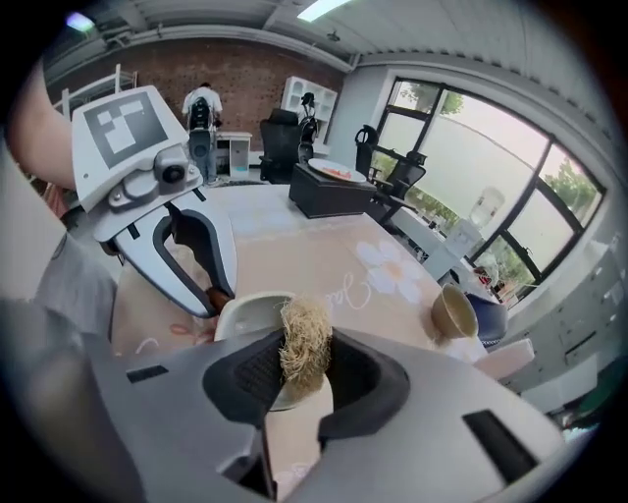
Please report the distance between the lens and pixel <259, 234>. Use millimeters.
About 273 mm.
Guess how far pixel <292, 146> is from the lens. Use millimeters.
About 1509 mm.
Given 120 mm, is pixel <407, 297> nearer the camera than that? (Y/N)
N.
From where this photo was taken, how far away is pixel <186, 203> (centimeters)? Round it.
About 11 cm.
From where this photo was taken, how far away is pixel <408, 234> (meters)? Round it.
About 2.04 m.
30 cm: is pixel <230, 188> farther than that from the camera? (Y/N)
Y.
